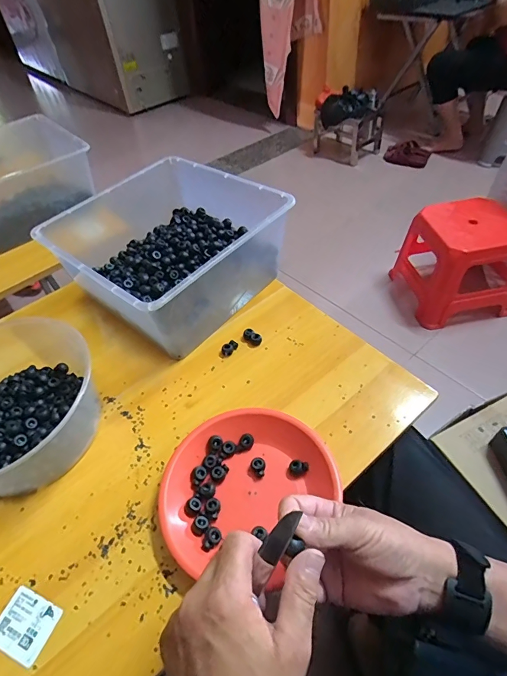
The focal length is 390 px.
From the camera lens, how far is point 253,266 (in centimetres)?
62.5

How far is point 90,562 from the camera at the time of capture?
421mm

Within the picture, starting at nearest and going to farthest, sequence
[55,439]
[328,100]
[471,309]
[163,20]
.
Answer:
[55,439], [471,309], [328,100], [163,20]

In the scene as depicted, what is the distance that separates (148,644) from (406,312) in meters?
1.08

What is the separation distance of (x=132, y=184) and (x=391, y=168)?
4.450 ft

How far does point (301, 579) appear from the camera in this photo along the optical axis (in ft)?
0.89

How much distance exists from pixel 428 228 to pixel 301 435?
2.765ft

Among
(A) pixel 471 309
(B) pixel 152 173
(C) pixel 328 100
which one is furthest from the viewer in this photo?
(C) pixel 328 100

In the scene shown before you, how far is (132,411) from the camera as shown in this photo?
539mm

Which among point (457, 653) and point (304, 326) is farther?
point (304, 326)

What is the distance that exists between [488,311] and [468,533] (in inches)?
34.80

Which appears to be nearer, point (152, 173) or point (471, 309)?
point (152, 173)

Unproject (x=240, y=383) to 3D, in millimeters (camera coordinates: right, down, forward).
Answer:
(-19, 64, 555)

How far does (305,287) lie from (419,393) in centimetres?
87.4

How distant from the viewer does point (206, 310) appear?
0.60 meters

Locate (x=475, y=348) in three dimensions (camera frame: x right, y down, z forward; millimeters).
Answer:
(670, 33, 1175)

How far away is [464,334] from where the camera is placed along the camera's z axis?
1.19 meters

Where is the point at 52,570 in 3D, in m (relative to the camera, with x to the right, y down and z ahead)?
(-0.216, 0.250, 0.420)

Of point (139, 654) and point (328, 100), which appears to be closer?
point (139, 654)

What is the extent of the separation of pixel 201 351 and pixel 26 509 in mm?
294

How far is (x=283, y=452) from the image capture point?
18.79 inches

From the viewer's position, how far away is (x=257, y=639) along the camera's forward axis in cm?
24.7

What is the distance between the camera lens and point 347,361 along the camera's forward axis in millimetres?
561
